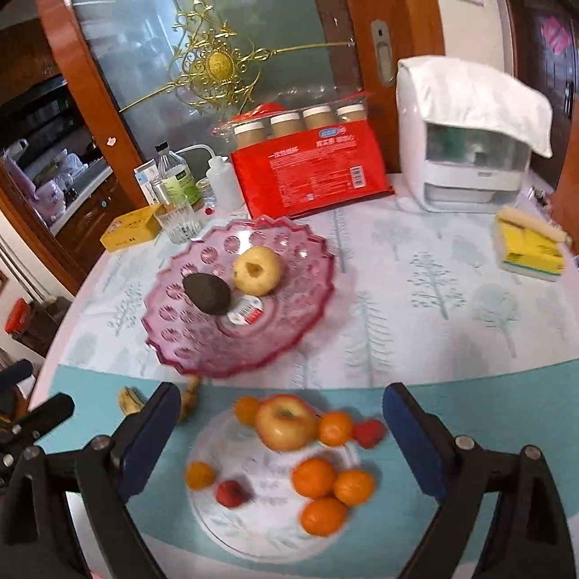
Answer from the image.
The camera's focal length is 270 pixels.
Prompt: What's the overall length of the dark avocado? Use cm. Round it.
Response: 8

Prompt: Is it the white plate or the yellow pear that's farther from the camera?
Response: yellow pear

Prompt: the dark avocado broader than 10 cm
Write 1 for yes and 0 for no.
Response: 0

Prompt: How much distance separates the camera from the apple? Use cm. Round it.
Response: 24

